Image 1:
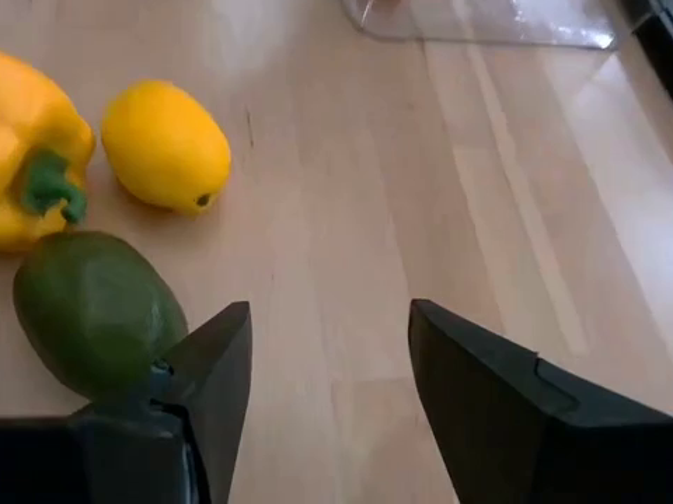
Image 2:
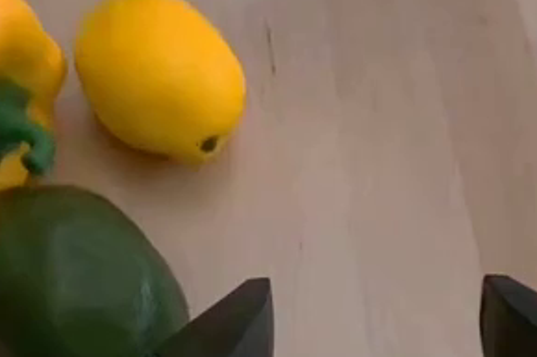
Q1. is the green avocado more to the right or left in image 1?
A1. left

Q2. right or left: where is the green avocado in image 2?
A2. left

